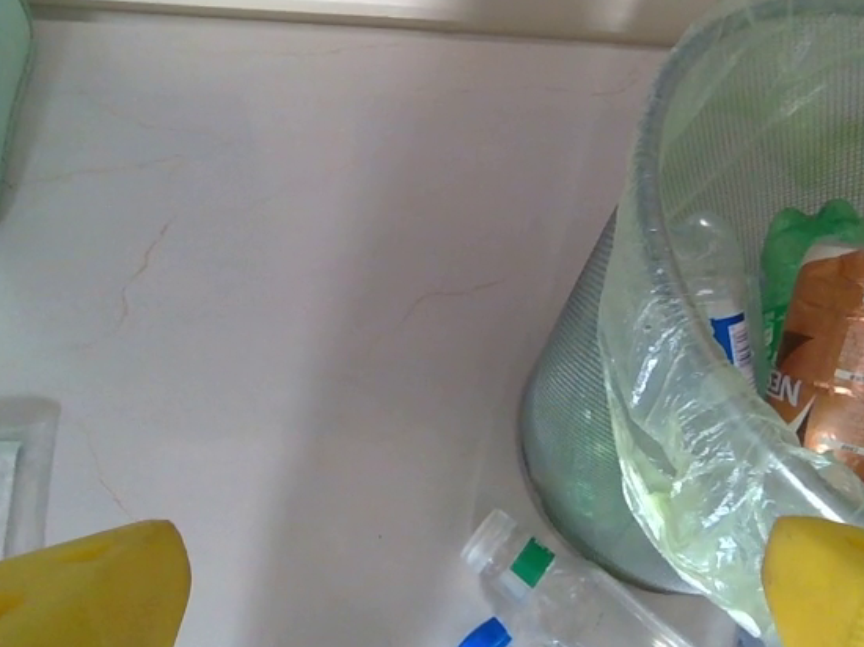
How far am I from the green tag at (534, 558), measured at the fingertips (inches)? 12.3in.
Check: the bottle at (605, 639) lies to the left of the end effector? No.
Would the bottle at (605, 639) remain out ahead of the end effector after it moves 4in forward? Yes.
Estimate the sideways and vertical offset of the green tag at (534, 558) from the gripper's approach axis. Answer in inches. 1.6in to the right, 8.9in down.
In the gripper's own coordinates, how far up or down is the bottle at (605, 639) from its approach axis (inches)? 10.2in down.
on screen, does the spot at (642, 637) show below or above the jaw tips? Below.
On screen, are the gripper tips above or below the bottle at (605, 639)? Above.
